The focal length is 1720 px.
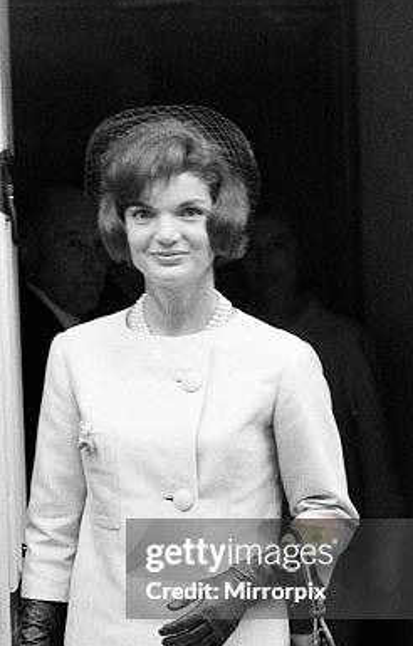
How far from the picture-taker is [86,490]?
345 cm

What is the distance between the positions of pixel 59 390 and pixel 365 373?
0.77 metres

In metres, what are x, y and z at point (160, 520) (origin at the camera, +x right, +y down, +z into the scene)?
(-0.09, 0.39, 3.39)

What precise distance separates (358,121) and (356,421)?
0.68m

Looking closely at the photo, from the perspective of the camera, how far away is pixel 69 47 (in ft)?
12.5

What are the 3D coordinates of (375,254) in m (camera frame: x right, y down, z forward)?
(0.38, -0.16, 3.88)

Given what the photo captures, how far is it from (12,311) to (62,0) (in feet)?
2.28

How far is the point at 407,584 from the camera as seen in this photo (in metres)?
3.85

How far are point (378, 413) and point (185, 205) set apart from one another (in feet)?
2.47

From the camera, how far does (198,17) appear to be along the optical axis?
3840mm

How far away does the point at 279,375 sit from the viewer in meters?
3.38

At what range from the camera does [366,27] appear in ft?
12.8

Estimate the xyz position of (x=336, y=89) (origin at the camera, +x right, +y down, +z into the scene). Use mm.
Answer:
(291, -521, 3860)

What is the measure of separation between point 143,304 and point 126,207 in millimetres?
200

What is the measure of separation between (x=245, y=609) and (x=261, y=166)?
38.2 inches

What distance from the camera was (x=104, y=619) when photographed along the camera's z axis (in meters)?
3.37

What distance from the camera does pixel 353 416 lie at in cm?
384

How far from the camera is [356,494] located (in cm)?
384
